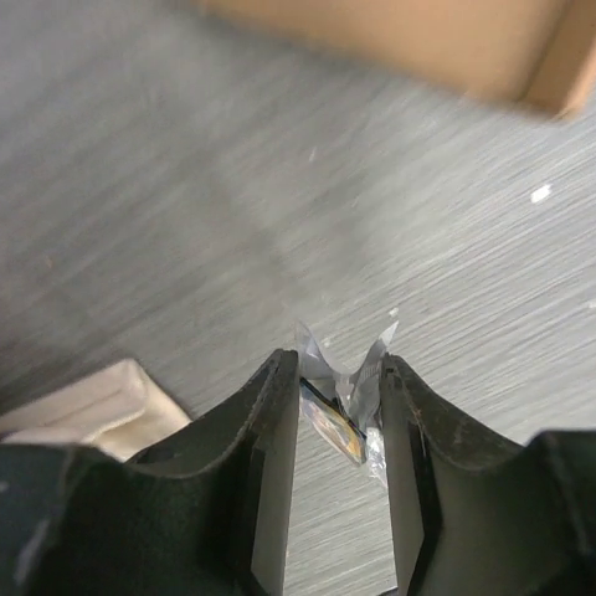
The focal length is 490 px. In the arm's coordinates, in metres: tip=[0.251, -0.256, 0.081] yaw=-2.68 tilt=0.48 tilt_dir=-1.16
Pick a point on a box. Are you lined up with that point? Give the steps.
Box: at (535, 55)
Spot straight below the gripper: (336, 278)
Offset right in the image ≈ 0.075 m
Offset up in the image ≈ 0.090 m
Image right, in the arm's axes = (cos(yaw), sin(yaw)) = (cos(-2.68), sin(-2.68)) = (-0.895, -0.445)
Image up, in the arm's axes = (-sin(yaw), cos(yaw)) = (0.445, -0.895)
Move = offset right * image right + offset up * image up = 0.075 * (-0.895, -0.445) + 0.090 * (0.445, -0.895) = (-0.027, -0.114) m
Target = tip + move = (0.251, -0.256) + (-0.027, -0.114) = (0.224, -0.370) m
Length of the move = sqrt((-0.027)^2 + (-0.114)^2) = 0.117 m
Lined up (within 0.02 m)? 0.117 >= 0.02, so no
